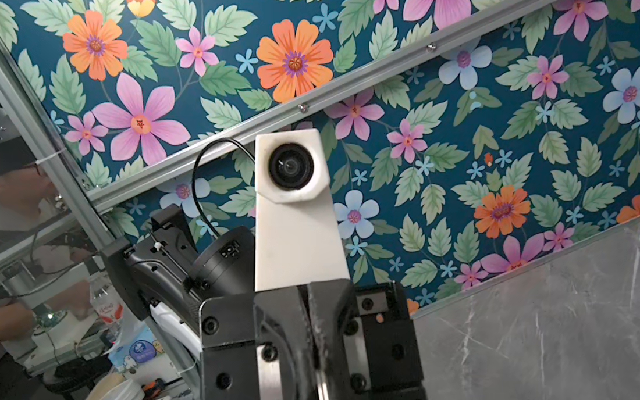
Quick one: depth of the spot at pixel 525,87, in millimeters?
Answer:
about 649 millimeters
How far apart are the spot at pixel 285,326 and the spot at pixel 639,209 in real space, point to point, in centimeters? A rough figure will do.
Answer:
about 85 centimeters
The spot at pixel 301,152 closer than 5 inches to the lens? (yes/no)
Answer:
no
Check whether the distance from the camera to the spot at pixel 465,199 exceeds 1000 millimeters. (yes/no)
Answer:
no
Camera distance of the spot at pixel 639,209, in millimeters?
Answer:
about 727 millimeters
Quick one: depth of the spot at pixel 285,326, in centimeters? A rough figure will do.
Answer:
about 14 centimeters
